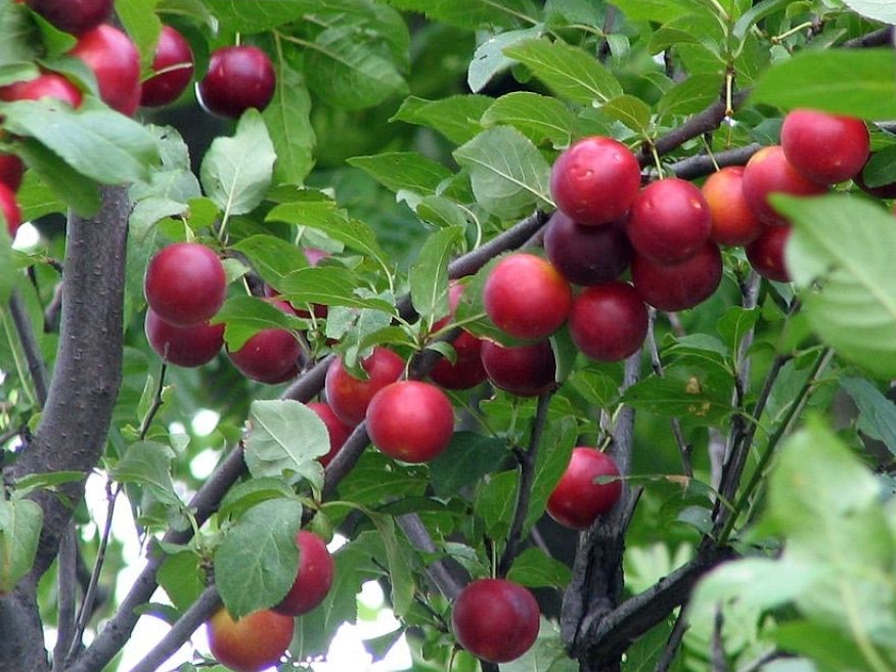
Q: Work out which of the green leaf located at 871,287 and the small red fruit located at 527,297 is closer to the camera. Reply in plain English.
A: Between the green leaf located at 871,287 and the small red fruit located at 527,297, the one more in the foreground is the green leaf.
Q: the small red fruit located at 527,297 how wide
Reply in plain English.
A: The real width of the small red fruit located at 527,297 is roughly 2.8 centimeters.
